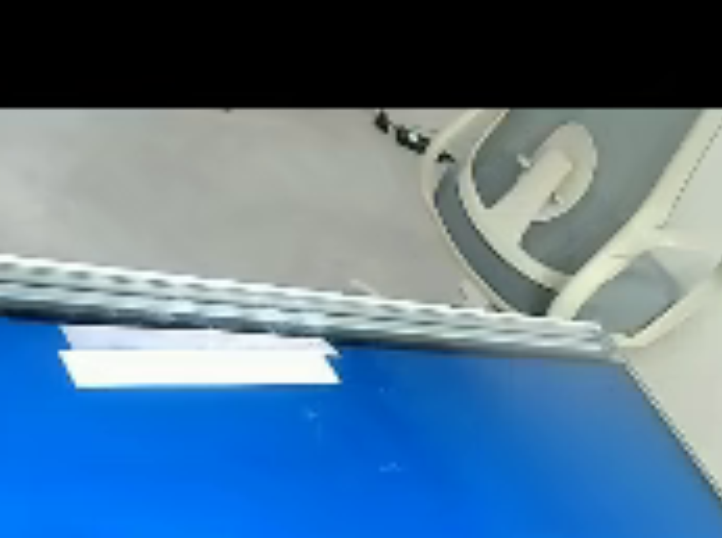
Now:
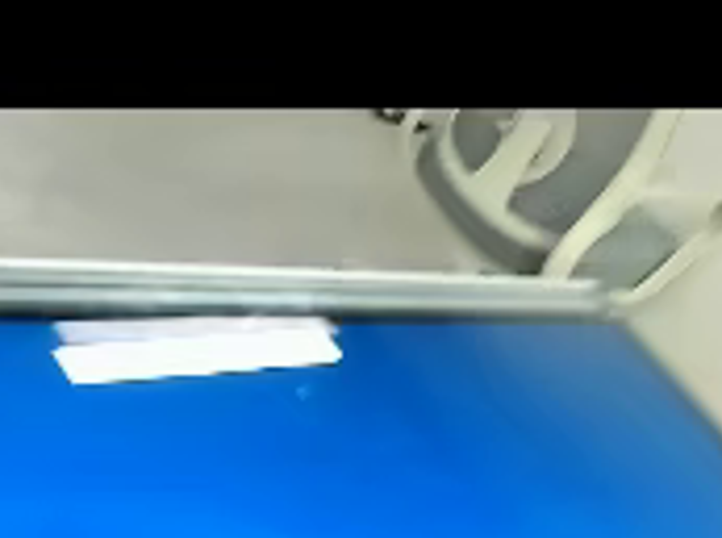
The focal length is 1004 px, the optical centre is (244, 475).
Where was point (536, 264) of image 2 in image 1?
[543, 304]
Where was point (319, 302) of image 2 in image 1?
[327, 324]
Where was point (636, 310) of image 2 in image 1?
[637, 354]
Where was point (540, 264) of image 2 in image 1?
[547, 304]
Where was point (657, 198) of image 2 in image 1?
[666, 246]
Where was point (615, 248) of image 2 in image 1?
[621, 292]
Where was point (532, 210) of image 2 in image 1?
[543, 249]
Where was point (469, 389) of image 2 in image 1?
[469, 422]
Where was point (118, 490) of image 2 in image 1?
[121, 494]
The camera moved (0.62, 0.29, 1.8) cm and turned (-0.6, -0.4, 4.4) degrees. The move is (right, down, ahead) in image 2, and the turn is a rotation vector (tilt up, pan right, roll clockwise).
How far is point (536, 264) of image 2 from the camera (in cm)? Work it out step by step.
Same point in image 1: (543, 304)
Lens distortion: small
Without the rotation = (543, 304) rotated by (0.6, 0.4, -4.4) degrees = (537, 270)
Shift in y = 270 - 264 = 6 px, too small to triangulate
Depth ≈ 143.4 cm
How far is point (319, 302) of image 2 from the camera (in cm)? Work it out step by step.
Same point in image 1: (327, 324)
Lens distortion: small
Without the rotation = (327, 324) rotated by (0.6, 0.4, -4.4) degrees = (322, 307)
Shift in y = 307 - 302 = 5 px, too small to triangulate
Depth ≈ 89.9 cm
